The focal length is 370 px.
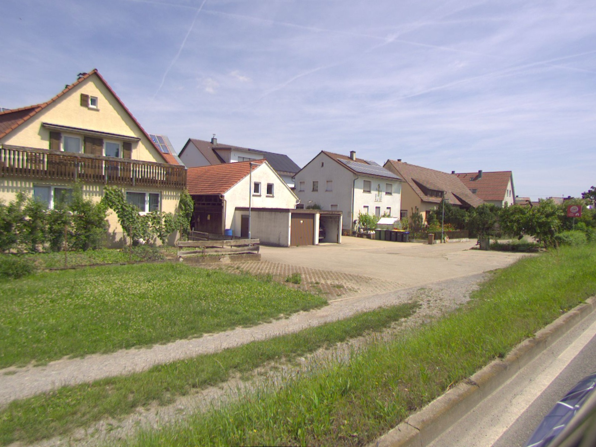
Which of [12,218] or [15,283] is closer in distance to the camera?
[15,283]

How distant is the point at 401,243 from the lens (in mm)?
33748

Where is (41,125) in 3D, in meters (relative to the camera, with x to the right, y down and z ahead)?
(-12.92, -4.74, 17.69)

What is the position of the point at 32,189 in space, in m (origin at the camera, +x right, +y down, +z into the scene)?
(-12.17, -1.48, 16.12)

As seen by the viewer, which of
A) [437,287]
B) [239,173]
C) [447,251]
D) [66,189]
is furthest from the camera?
[239,173]

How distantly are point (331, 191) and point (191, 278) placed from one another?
111 feet

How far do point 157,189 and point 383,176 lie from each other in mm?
29902

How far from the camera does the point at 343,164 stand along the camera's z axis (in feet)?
135

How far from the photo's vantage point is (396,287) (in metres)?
10.9

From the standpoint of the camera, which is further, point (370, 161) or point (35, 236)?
point (370, 161)

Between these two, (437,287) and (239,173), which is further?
(239,173)

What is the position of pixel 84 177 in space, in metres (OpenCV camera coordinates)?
(-10.36, -2.13, 17.23)

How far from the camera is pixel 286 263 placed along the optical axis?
15.2 metres

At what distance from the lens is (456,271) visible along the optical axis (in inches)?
579

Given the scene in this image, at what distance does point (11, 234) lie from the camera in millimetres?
13977

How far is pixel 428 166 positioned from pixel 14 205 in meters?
60.7

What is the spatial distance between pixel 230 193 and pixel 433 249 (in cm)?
1550

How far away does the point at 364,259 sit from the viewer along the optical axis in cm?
1843

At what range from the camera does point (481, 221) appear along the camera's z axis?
47570 millimetres

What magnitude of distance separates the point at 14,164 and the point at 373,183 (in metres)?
35.1

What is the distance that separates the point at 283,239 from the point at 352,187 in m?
17.2

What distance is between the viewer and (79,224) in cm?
1593

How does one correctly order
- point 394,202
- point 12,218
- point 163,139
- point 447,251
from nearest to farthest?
point 12,218 → point 447,251 → point 163,139 → point 394,202
